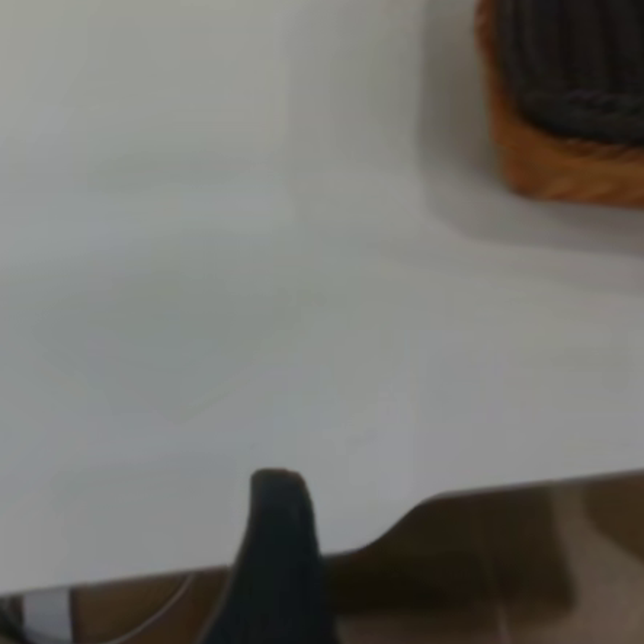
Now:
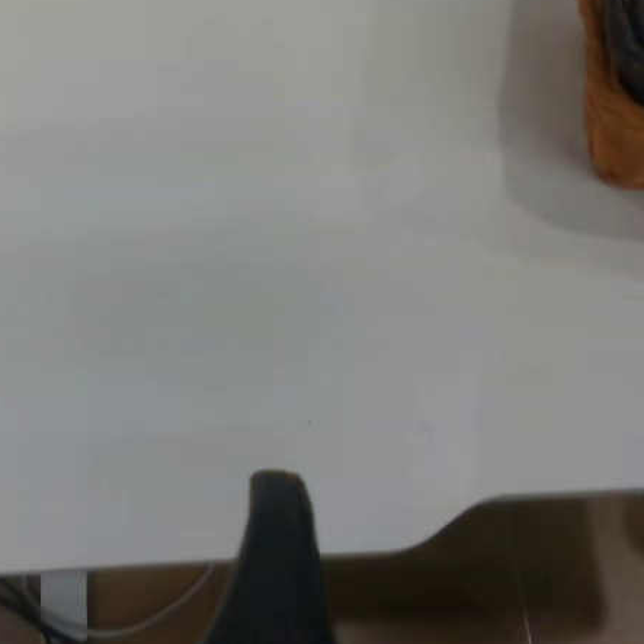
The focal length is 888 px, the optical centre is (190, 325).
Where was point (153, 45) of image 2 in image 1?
[94, 88]
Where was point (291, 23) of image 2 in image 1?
[222, 61]
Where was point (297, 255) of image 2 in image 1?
[238, 280]
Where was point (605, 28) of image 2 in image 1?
[502, 60]
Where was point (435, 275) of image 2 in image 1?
[367, 292]
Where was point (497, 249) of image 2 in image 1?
[423, 264]
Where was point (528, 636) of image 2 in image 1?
[502, 624]
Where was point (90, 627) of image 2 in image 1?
[76, 642]
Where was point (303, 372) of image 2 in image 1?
[249, 390]
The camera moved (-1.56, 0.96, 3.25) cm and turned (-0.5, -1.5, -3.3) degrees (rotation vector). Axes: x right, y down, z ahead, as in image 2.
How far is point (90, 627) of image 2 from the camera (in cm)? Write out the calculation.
In image 1: (76, 642)
Lens distortion: small
Corrected for the turn = (76, 642) rotated by (0.5, 1.5, 3.3) degrees = (82, 626)
Parallax in x = 82 - 90 = -8 px, too small to triangulate
Estimated depth ≈ 125.2 cm
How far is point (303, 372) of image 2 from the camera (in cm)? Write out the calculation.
In image 1: (249, 390)
Lens distortion: small
Corrected for the turn = (249, 390) rotated by (0.5, 1.5, 3.3) degrees = (269, 386)
Parallax in x = 269 - 303 = -34 px
Pixels from centre = 269 - 190 = 79 px
Depth = (focal length * move right - pixels from centre * move ahead) / parallax = (888 * (-1.56) - 79 * 3.25) / (-34) = (-1385.28 - 256.75) / (-34) = -1642.03 / (-34) = 48.3 cm
